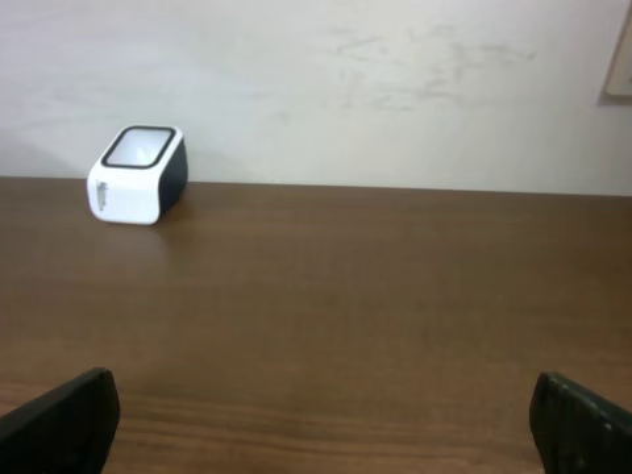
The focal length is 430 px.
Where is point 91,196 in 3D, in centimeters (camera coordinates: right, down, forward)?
(-26.8, -4.8, 51.3)

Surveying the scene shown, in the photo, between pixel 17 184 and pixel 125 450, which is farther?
pixel 17 184

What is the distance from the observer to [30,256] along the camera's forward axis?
0.461 m

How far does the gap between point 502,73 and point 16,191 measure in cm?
68.5

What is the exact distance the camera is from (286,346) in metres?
0.345

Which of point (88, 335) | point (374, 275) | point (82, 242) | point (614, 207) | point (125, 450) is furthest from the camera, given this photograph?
point (614, 207)

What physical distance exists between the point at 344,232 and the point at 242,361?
0.735 feet

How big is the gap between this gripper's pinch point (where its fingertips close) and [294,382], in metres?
0.231

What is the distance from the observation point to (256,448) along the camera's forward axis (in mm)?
268

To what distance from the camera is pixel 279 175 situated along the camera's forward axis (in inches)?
25.16

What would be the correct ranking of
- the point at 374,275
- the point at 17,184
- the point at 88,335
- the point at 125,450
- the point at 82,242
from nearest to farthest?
the point at 125,450, the point at 88,335, the point at 374,275, the point at 82,242, the point at 17,184

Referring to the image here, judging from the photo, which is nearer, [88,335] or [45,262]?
[88,335]

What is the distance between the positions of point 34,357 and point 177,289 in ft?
0.407

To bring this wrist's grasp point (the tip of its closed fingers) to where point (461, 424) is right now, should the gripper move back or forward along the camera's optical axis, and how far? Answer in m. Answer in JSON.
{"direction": "forward", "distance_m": 0.188}

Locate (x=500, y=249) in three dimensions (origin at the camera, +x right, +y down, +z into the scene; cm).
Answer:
(21.0, 1.4, 47.9)

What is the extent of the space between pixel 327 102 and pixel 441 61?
157mm

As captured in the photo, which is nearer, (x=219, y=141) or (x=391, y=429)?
(x=391, y=429)

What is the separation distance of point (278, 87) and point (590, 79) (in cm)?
41.1

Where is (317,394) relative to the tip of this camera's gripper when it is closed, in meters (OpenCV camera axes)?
(0.000, 0.078, 0.209)

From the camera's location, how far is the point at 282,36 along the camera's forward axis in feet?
1.788

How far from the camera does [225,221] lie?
53.1 cm

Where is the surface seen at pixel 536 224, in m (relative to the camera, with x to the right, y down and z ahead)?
(0.280, -0.016, 0.535)

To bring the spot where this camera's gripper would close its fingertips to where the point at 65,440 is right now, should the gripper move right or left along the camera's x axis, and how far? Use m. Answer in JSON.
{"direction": "left", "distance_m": 0.047}

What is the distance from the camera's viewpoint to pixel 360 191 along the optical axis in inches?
24.26

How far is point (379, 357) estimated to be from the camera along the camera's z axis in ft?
1.104

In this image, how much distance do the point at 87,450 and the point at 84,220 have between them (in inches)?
20.15

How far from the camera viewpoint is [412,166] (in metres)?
0.619
